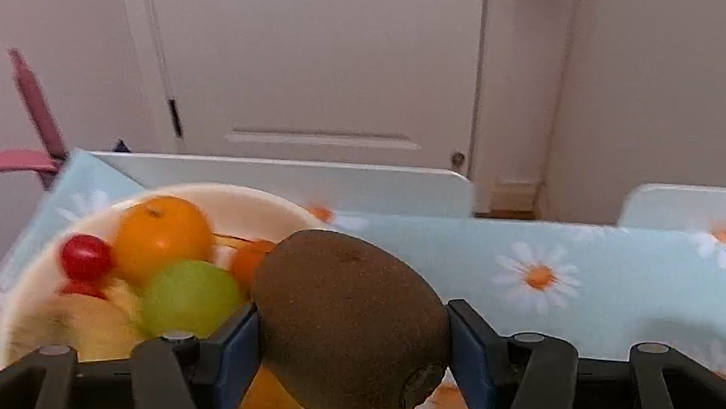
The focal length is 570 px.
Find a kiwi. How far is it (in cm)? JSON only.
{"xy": [355, 336], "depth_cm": 12.6}
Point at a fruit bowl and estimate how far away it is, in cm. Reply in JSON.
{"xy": [246, 213], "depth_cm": 34.2}
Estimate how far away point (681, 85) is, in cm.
60.3
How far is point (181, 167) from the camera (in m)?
0.368
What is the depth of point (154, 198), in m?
0.313
